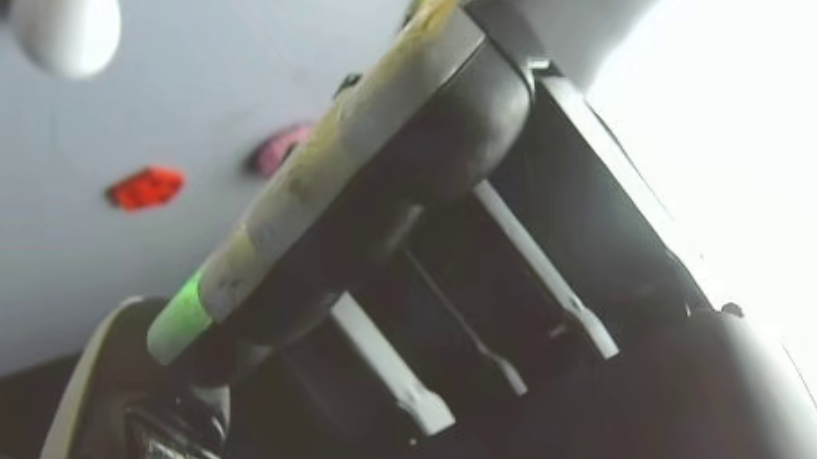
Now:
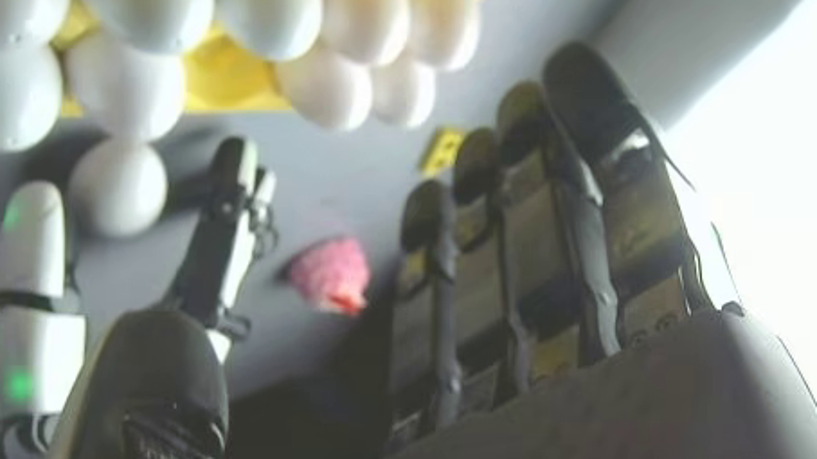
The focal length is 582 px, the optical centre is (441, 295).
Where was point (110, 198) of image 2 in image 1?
[55, 27]
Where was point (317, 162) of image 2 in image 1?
[287, 22]
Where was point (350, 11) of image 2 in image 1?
out of view
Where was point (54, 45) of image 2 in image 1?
out of view
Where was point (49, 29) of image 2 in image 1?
out of view
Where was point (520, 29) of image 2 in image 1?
out of view
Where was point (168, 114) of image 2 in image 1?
out of view
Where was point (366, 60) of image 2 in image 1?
out of view
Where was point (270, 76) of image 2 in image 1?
out of view
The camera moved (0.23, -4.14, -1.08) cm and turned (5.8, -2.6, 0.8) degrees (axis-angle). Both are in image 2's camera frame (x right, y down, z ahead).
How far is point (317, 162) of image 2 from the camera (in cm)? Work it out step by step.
Match in image 1: (287, 22)
Lens distortion: small
With the camera's turn undone = (287, 22) rotated by (-5.8, 2.6, -0.8) degrees = (317, 95)
Parallax in y = 95 - 162 = -67 px
Pixels from centre = 95 - 295 = -200 px
Depth = (focal length * move down - pixels from centre * move ahead) / parallax = (582 * (-4.14) - (-200) * (-1.08)) / (-67) = (-2409.48 - 216) / (-67) = -2625.48 / (-67) = 39.2 cm
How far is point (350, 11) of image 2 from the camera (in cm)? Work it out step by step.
Match in image 1: out of view, so can't triangulate
Depth ~ 22.5 cm
